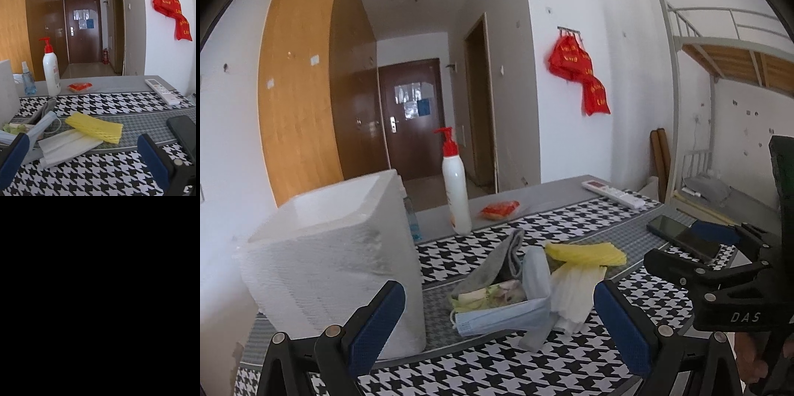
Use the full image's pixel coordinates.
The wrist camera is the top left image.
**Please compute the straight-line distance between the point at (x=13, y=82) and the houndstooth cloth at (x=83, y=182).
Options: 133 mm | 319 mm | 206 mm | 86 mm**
319 mm

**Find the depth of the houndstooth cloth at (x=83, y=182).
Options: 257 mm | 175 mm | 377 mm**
175 mm

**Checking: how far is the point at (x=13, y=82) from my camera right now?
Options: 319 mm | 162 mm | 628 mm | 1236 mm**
319 mm

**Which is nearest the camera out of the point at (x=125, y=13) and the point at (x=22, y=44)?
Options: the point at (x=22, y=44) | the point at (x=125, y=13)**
the point at (x=22, y=44)

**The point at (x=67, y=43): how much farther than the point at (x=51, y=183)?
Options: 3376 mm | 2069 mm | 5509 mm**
3376 mm

